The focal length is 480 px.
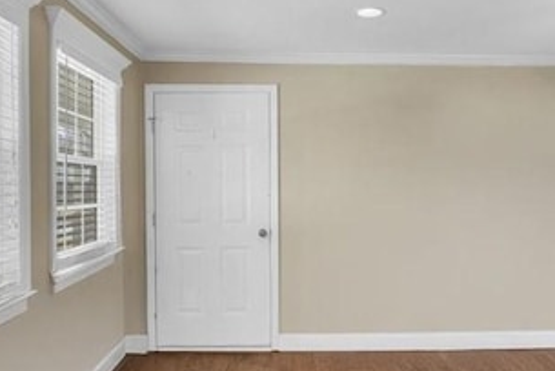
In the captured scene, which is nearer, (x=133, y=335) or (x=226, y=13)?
(x=226, y=13)

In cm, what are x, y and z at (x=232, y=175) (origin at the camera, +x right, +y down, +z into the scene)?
(-35, -8, 388)

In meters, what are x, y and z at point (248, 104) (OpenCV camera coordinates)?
(-0.22, -0.65, 3.84)

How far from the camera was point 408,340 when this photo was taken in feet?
12.6

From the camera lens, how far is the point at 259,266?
388cm

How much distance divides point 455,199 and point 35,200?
300cm

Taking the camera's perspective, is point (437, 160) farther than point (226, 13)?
Yes

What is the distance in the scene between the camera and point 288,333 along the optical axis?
12.7 ft

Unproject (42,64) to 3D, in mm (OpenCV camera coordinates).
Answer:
(-1156, -602, 2428)

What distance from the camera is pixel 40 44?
241 centimetres

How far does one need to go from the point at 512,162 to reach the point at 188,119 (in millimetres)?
2652

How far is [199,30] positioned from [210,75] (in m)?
0.61

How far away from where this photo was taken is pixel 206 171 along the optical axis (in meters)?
3.88

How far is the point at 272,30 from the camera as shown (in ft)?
10.7

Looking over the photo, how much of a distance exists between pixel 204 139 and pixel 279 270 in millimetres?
1210

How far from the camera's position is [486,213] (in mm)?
3839

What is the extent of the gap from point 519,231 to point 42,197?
3.45 m

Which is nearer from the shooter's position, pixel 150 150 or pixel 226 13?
pixel 226 13

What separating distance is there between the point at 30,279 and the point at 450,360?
9.64ft

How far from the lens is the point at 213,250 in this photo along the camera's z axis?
3.89m

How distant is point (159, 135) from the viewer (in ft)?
12.7
